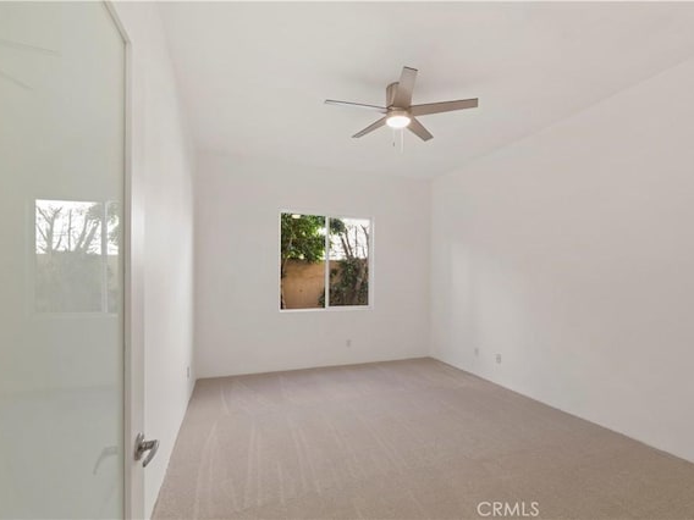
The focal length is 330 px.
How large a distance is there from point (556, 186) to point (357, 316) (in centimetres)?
301

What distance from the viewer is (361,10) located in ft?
6.29

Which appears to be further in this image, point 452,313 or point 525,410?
point 452,313

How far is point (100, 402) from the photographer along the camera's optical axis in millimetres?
792

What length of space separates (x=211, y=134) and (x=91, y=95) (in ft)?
10.6

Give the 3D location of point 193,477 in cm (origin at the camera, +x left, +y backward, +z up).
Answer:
(100, -220, -143)

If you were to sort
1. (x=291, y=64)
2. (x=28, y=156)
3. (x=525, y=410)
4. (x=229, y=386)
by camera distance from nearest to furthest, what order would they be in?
1. (x=28, y=156)
2. (x=291, y=64)
3. (x=525, y=410)
4. (x=229, y=386)

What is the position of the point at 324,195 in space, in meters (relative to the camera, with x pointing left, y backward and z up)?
(0.32, -4.82, 0.93)

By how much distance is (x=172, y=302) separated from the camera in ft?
8.19

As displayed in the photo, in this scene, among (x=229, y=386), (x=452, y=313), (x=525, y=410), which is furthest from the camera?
(x=452, y=313)

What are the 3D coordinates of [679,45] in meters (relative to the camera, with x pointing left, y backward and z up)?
(-2.26, -2.19, 1.45)

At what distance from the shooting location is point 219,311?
14.1 ft

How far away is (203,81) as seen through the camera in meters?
2.64

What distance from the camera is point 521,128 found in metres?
3.45

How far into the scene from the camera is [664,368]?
2.47m

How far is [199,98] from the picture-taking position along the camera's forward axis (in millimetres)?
2903

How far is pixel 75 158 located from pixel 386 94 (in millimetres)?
2454

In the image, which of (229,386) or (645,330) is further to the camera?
(229,386)

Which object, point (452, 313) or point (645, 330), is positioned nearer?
point (645, 330)

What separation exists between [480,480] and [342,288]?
327cm

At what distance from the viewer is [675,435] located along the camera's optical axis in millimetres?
2404

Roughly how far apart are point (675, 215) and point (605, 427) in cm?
185

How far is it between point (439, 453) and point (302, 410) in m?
1.37
